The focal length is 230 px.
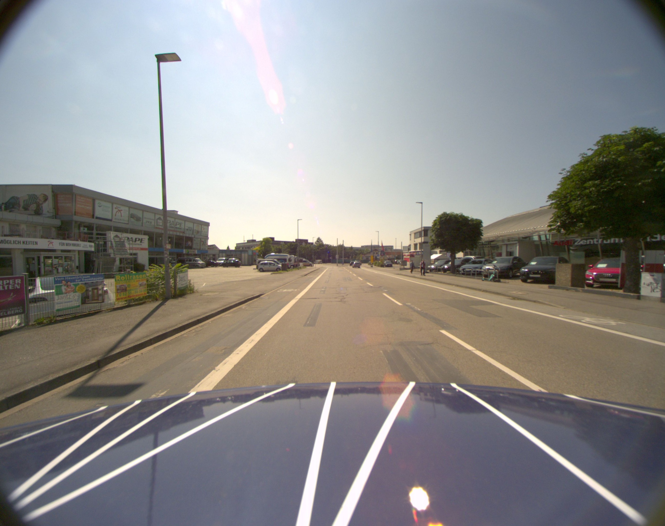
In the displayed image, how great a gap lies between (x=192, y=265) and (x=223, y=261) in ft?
32.8

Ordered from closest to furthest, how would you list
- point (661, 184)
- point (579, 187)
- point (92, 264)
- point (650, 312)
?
point (650, 312)
point (661, 184)
point (579, 187)
point (92, 264)

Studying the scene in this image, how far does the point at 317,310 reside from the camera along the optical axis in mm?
8344

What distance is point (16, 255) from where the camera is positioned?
19.0m

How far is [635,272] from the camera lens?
31.3ft

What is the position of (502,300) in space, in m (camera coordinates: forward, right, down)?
(10.53, 7.61, 1.56)

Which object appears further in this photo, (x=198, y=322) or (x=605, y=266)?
(x=605, y=266)

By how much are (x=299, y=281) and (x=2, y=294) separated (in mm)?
16415

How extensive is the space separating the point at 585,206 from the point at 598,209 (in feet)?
1.29

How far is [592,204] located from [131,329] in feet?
52.2

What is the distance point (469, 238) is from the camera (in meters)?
21.8

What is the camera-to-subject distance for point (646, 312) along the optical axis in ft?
24.7

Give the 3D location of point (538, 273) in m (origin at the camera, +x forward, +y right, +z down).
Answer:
(14.67, 12.89, 0.49)

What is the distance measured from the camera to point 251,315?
7755mm

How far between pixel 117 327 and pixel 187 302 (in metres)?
3.47

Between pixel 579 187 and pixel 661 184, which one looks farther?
pixel 579 187

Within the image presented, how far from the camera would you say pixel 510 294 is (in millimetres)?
11539

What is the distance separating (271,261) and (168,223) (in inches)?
932

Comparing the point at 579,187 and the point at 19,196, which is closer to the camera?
the point at 579,187

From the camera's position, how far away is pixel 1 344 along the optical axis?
451cm

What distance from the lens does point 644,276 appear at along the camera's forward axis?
847 cm

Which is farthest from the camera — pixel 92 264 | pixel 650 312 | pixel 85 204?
pixel 85 204

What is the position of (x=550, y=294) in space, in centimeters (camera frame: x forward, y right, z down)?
(1103, 1026, 136)
